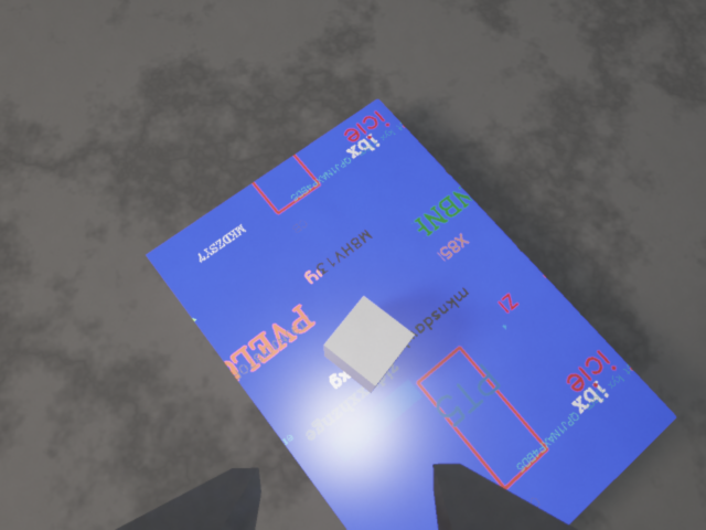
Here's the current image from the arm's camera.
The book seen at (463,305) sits 31.2cm from the camera.
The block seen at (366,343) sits 27.2cm from the camera.
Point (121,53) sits 38.9cm from the camera.
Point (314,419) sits 29.0cm from the camera.
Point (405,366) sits 30.0cm from the camera.
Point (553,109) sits 38.7cm from the camera.
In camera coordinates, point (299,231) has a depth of 32.2cm.
